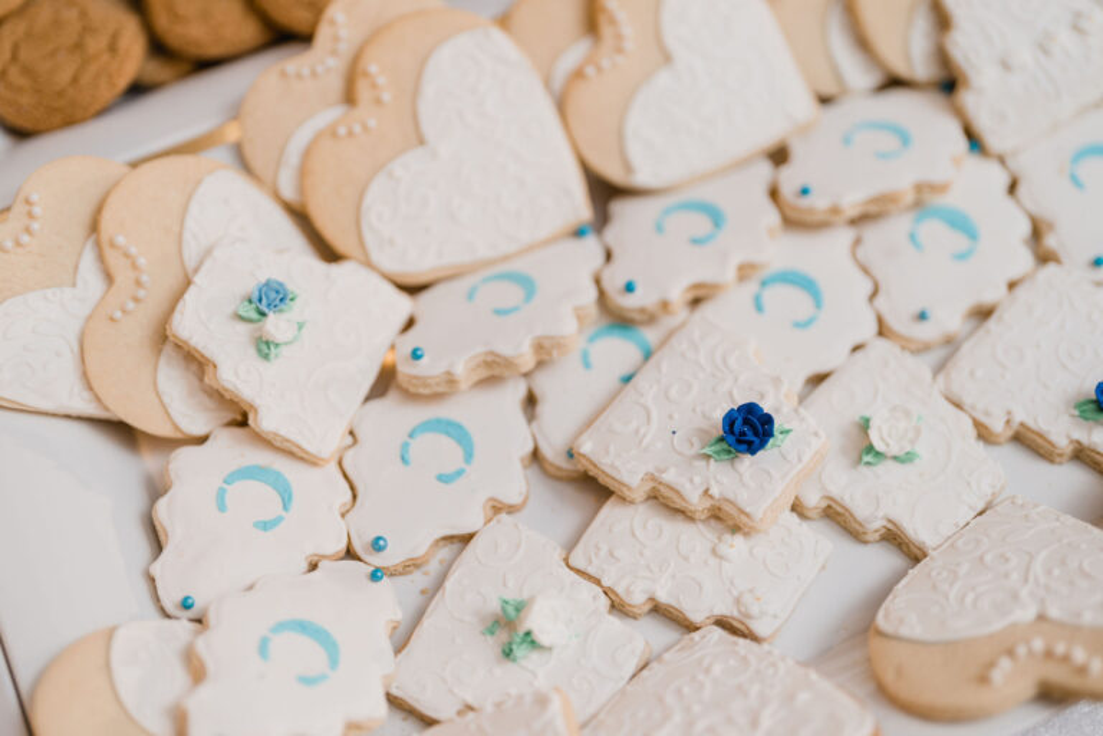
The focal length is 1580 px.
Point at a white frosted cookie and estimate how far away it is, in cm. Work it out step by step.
Location: (513, 631)
Edge pixels: (404, 649), (642, 637)
Apparent size = √((642 − 404)² + (649 − 637)²) = 238 px
Physical size ≈ 7.1 cm
Depth = focal length × physical size / apparent size = 1580 × 7.1 / 238 = 47.1 cm
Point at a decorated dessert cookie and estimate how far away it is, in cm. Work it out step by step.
Location: (443, 153)
Edge pixels: (331, 245), (537, 75)
Apparent size = √((537 − 331)² + (245 − 75)²) = 267 px
Physical size ≈ 8.9 cm
Depth = focal length × physical size / apparent size = 1580 × 8.9 / 267 = 52.7 cm
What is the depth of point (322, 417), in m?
0.494
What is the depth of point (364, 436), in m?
0.506
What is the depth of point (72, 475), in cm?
48.6
